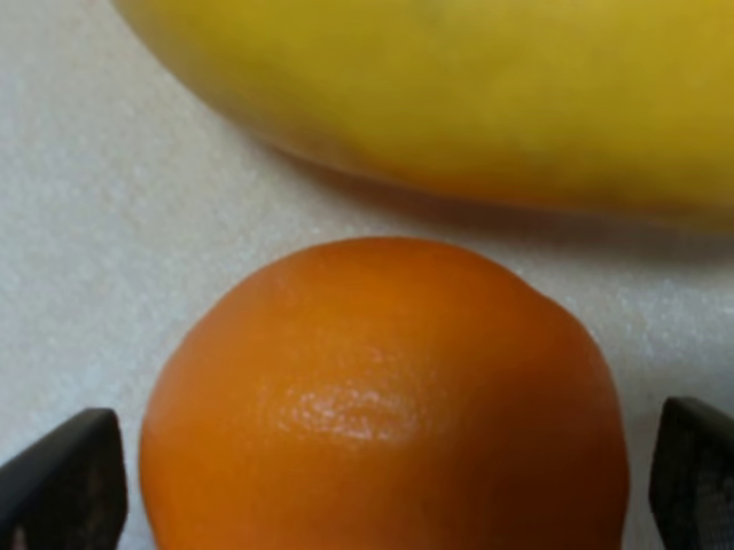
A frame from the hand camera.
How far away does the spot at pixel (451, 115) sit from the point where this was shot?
Around 81 mm

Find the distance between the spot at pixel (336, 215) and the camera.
Around 133 mm

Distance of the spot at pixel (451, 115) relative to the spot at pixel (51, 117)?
Around 84 mm

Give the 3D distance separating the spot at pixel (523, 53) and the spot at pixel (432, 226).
Around 61 mm

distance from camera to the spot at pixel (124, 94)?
Around 127 mm

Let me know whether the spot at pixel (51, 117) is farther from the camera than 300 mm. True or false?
False

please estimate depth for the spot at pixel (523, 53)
Around 74 mm

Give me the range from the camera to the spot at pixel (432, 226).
Around 134 mm

